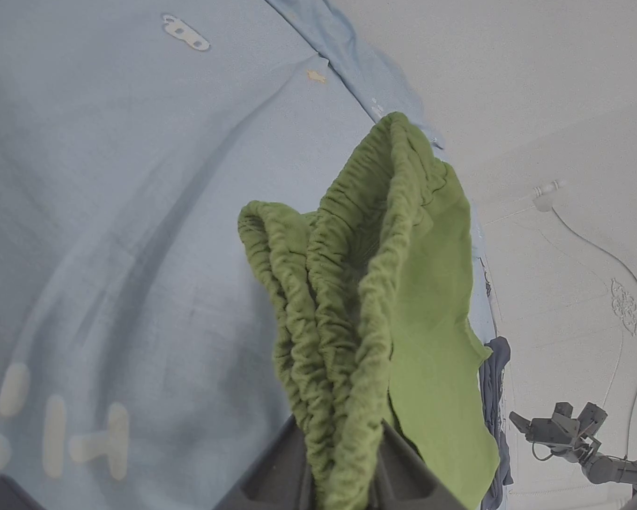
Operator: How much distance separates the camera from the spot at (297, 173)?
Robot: 18.4 cm
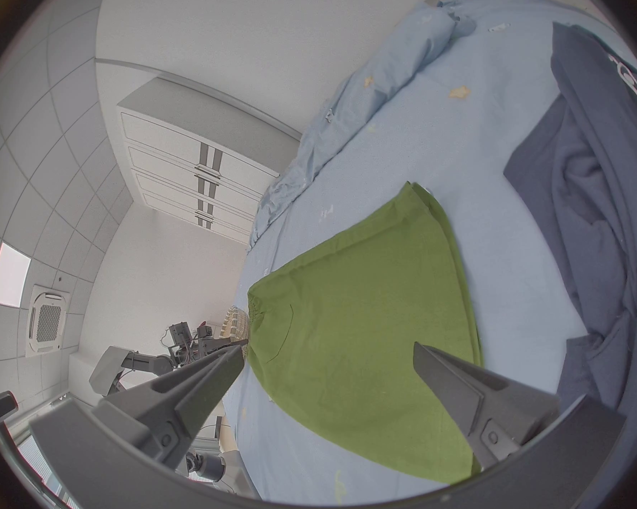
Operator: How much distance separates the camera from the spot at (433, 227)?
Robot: 16.7 cm
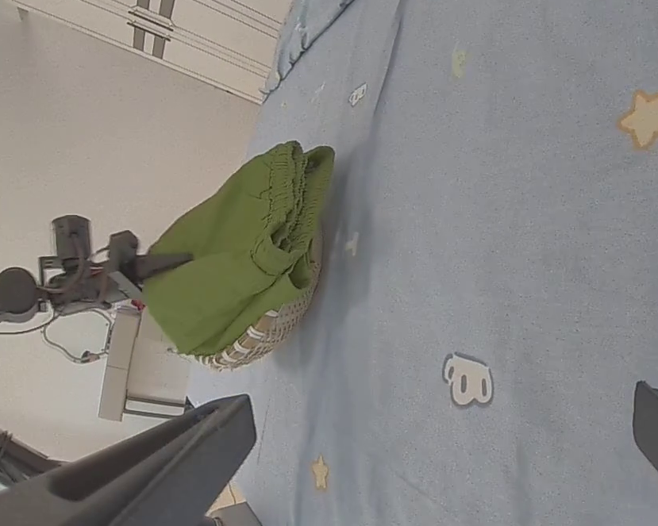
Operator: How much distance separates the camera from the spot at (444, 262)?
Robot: 31.3 cm
